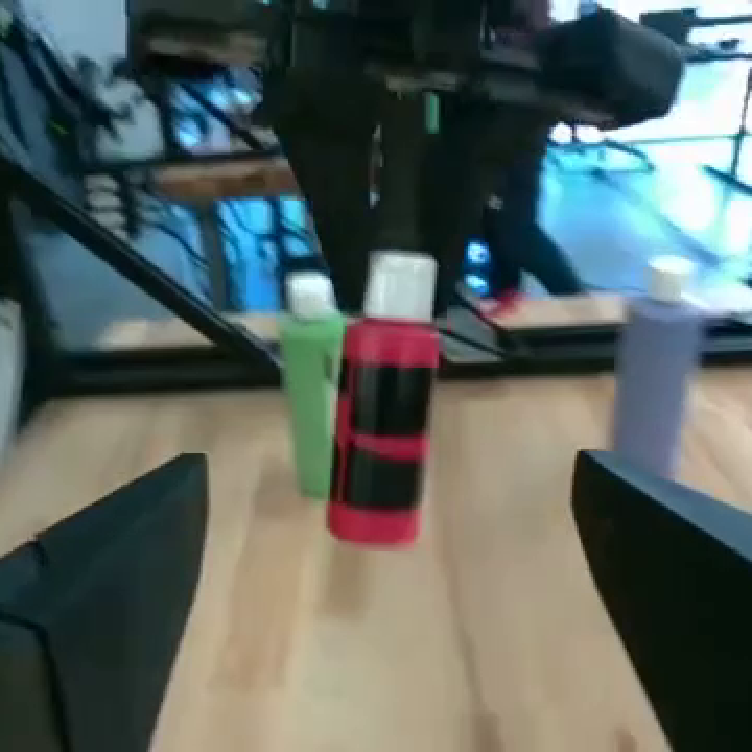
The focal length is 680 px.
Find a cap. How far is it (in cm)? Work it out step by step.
Position in the image: (400, 291)
Edges: (397, 318), (404, 252)
Size in pixels = √((404 - 397)² + (318 - 252)²) = 66 px
True size ≈ 2.2 cm
Distance = focal length · true size / size in pixels = 680 · 2.2 / 66 = 22.7 cm
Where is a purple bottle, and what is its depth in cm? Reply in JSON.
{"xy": [665, 322], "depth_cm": 43.9}
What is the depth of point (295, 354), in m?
0.465
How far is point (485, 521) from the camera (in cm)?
47.6
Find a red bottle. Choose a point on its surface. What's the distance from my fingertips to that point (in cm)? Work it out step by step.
Where the fingertips would meet: pixel (409, 485), depth ≈ 10.9 cm
Red bottle: pixel (391, 345), depth ≈ 22.1 cm
Ahead = object depth - fingertip depth = 22.1 - 10.9 = 11.2 cm
Right of the fingertips ≈ 0.5 cm
Down from the fingertips ≈ -2.6 cm
Straight-line distance = √(ahead² + right² + down²) = √(11.2² + 0.5² + (-2.6)²) = 11.5 cm
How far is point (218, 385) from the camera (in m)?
0.671
